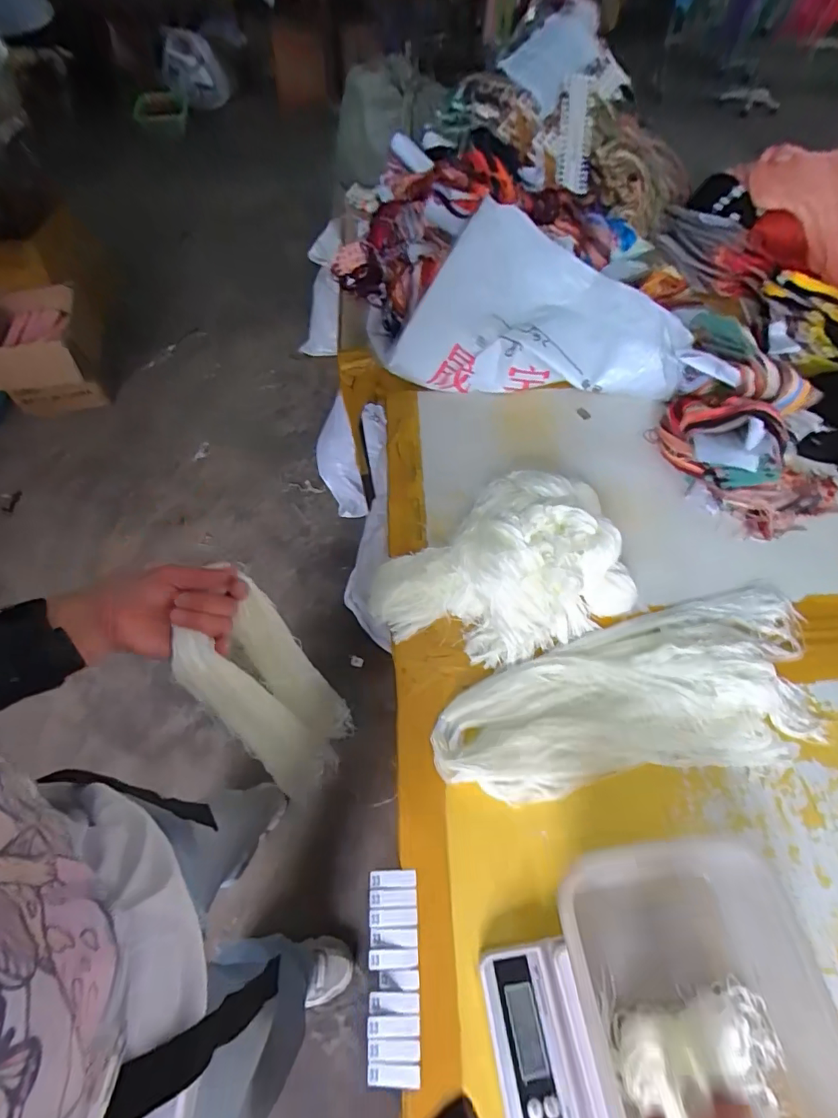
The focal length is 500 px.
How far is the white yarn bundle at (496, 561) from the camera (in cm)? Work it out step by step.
Opposite edges: (388, 635), (613, 524)
Physical size ≈ 34.2 cm
Apparent size = √((613 − 388)² + (635 − 524)²) = 251 px
Distance = focal length × physical size ÷ apparent size = 500 × 34.2 ÷ 251 = 68.1 cm
